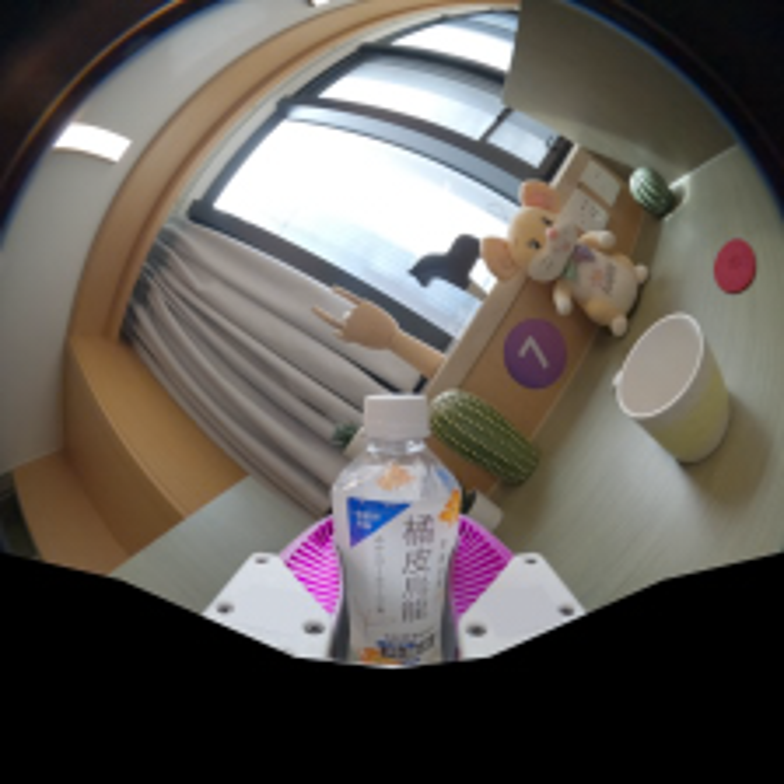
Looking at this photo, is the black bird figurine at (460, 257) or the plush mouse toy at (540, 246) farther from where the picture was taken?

The black bird figurine.

